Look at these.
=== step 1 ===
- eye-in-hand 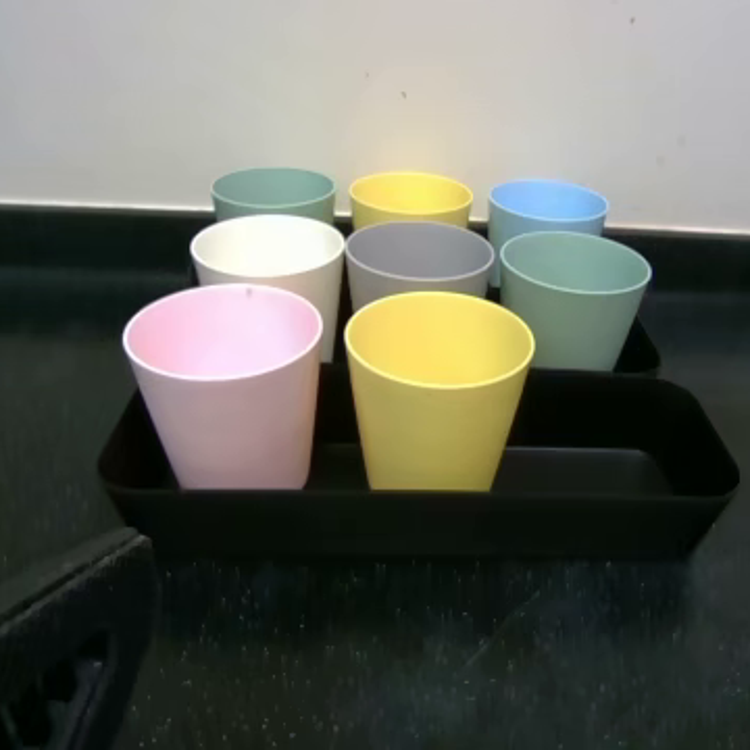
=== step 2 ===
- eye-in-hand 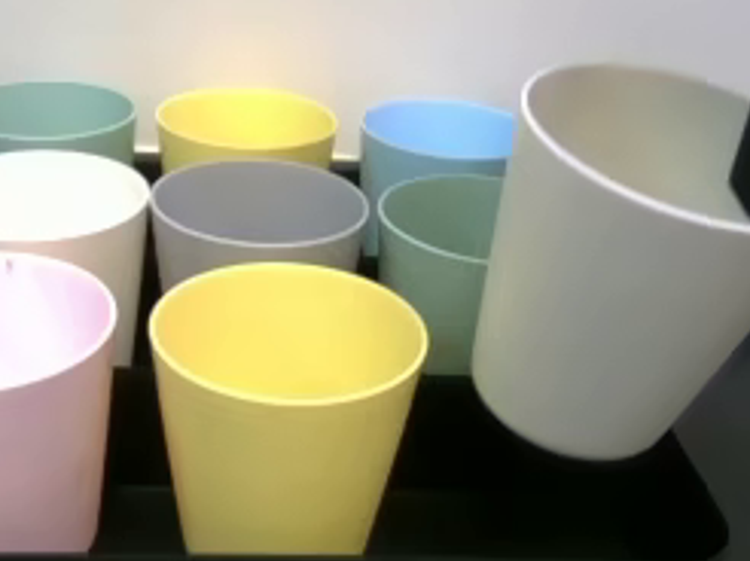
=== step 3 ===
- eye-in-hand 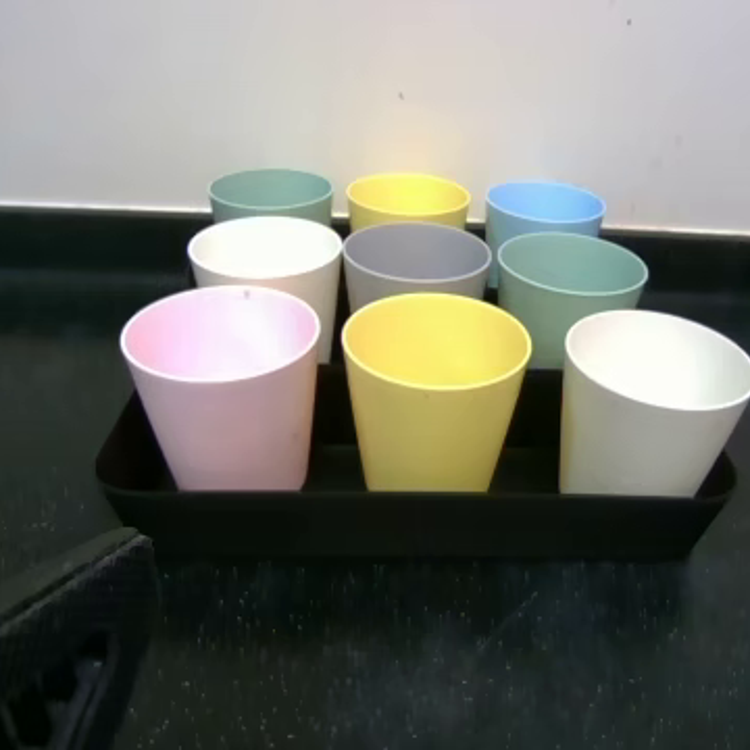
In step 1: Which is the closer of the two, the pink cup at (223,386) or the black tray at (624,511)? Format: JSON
{"answer": "pink cup"}
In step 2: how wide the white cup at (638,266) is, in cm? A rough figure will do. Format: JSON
{"answer_cm": 7}
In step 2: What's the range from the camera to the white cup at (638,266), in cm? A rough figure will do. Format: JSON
{"answer_cm": 21}
